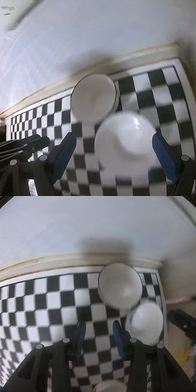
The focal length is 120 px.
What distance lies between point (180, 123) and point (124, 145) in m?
0.13

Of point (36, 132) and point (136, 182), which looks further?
point (36, 132)

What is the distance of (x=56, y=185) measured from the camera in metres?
0.29

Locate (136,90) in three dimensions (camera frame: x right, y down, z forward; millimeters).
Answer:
(90, -18, 258)

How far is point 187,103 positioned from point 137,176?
0.19m

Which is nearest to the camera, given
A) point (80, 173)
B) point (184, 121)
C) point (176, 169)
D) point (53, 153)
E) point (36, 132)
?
point (176, 169)

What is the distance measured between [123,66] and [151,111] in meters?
0.13

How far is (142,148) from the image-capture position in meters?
0.20

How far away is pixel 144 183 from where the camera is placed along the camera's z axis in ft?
0.60

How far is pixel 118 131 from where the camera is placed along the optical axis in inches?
9.06

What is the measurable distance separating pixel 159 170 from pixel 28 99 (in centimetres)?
51.0

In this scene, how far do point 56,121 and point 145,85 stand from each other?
0.925ft

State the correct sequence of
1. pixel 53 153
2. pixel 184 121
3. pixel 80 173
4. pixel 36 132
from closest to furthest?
pixel 53 153 → pixel 184 121 → pixel 80 173 → pixel 36 132

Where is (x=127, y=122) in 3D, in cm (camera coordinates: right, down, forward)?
(5.9, 5.0, 22.6)

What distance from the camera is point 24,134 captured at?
43.6cm

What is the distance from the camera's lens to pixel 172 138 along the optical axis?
191mm

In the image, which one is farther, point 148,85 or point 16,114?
point 16,114

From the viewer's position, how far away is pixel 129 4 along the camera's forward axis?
14.2cm

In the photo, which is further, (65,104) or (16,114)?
(16,114)

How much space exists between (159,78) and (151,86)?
0.03 meters

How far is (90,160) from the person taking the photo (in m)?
0.26

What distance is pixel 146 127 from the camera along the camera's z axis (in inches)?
8.08

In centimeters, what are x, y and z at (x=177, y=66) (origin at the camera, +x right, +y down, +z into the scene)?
(18.5, -7.7, 22.0)
